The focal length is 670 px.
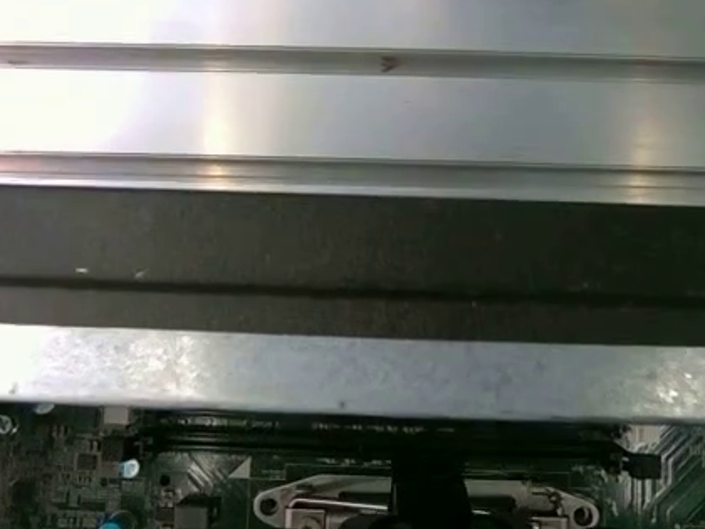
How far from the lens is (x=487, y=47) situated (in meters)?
0.231

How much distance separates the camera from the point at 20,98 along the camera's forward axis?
238mm

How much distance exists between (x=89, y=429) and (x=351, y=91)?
13.9 centimetres

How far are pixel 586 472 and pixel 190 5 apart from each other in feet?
0.670

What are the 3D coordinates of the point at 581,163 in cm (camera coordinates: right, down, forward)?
(8.0, -3.5, 22.8)

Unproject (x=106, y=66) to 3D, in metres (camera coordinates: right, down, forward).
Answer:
(-0.087, -0.071, 0.238)

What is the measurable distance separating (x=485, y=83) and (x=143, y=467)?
6.64 inches

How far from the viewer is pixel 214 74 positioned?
23.6 centimetres

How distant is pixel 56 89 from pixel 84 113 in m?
0.014

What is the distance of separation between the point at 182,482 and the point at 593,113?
18.2 centimetres

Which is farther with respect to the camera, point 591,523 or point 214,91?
point 214,91

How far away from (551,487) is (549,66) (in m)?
0.141

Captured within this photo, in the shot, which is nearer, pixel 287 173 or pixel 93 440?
pixel 93 440

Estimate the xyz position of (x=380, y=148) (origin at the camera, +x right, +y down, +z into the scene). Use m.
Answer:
(0.010, -0.041, 0.233)

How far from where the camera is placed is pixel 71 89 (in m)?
0.238

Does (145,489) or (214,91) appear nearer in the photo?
(145,489)

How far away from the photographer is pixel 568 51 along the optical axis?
229mm

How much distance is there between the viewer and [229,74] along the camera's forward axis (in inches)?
9.29

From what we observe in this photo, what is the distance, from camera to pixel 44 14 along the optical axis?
0.779ft

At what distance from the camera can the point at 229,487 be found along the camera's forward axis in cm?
20.5

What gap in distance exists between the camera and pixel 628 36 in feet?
0.748
